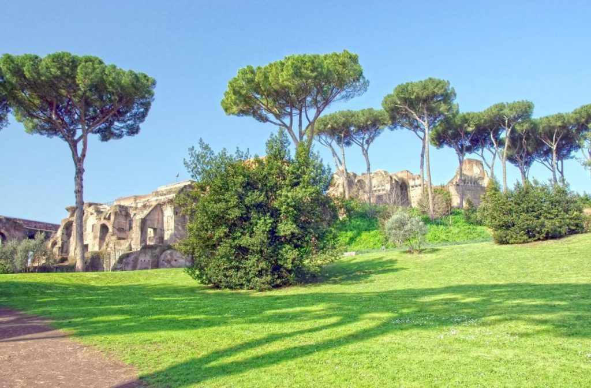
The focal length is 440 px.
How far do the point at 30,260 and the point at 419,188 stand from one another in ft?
105

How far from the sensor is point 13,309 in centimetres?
1046

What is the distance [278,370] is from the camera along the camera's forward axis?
4.97 m

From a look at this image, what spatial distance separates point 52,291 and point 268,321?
999 cm

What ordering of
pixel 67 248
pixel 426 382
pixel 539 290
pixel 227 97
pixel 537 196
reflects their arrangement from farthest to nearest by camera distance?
1. pixel 67 248
2. pixel 227 97
3. pixel 537 196
4. pixel 539 290
5. pixel 426 382

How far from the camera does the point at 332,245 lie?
1541cm

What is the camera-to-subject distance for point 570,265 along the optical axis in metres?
13.4

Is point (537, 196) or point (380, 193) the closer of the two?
point (537, 196)

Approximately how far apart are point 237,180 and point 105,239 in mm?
25154

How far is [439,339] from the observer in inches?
231

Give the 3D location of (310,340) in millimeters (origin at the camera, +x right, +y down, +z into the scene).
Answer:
(216, 2069, 6266)

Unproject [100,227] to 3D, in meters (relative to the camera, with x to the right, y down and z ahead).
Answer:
(-16.23, 2.81, 36.91)

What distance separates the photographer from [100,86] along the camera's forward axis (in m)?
23.9

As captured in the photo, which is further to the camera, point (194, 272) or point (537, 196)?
point (537, 196)

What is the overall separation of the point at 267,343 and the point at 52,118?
75.4ft

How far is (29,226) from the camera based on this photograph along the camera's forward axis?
42312 mm

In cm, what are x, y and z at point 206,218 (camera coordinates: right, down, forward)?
(-298, 82, 1480)

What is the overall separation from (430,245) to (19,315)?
18744 mm

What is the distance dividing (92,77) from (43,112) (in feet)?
13.4

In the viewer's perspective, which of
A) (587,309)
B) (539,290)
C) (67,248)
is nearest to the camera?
(587,309)

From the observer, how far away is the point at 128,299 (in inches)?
488

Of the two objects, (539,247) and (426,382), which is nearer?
(426,382)

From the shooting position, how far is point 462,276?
13.5m
